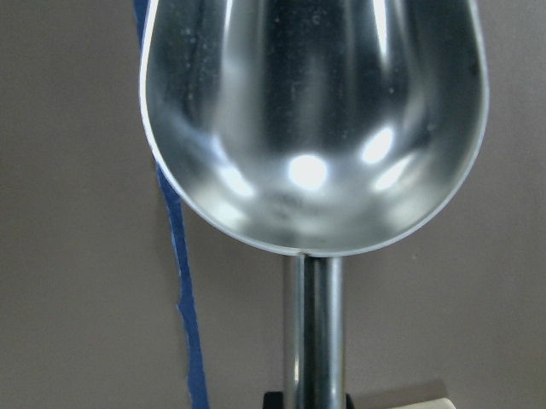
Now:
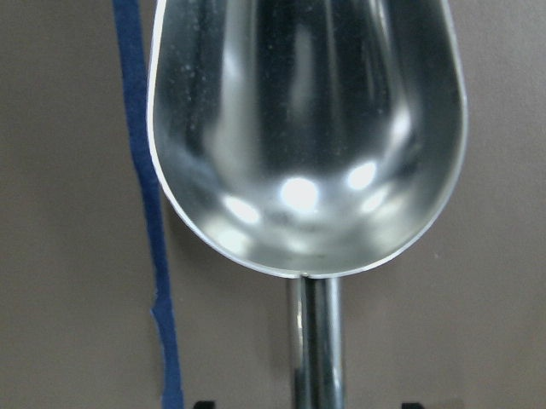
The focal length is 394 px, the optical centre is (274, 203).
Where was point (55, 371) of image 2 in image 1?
[101, 355]
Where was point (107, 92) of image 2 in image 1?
[139, 130]
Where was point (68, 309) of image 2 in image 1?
[111, 305]
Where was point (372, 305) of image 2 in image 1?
[361, 300]
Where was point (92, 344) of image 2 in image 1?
[130, 333]
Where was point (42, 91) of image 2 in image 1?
[88, 131]
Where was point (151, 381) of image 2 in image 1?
[178, 364]
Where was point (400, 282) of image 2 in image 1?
[384, 280]
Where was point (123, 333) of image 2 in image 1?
[155, 324]
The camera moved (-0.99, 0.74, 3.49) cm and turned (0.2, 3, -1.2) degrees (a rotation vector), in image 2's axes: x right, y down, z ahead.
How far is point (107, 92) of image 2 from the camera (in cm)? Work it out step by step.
In image 1: (139, 130)
Lens distortion: small
Without the rotation = (139, 130) rotated by (-0.2, -3, 1.2) degrees = (117, 127)
Shift in y = 127 - 92 = 35 px
Pixels from centre = 127 - 203 = -76 px
Depth = (focal length × move down - pixels from centre × move ahead) / shift = (394 × 0.74 - (-76) × 3.49) / 35 = (291.56 - (-265.24)) / 35 = 556.8 / 35 = 15.9 cm
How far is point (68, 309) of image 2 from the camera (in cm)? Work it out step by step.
In image 1: (111, 305)
Lens distortion: small
Without the rotation = (111, 305) rotated by (-0.2, -3, 1.2) degrees = (84, 305)
Shift in x = 84 - 68 = 16 px
Pixels from centre = 84 - 274 = -190 px
Depth = (focal length × move right - pixels from centre × move ahead) / shift = (394 × (-0.99) - (-190) × 3.49) / 16 = (-390.06 - (-663.1)) / 16 = 273.04 / 16 = 17.1 cm
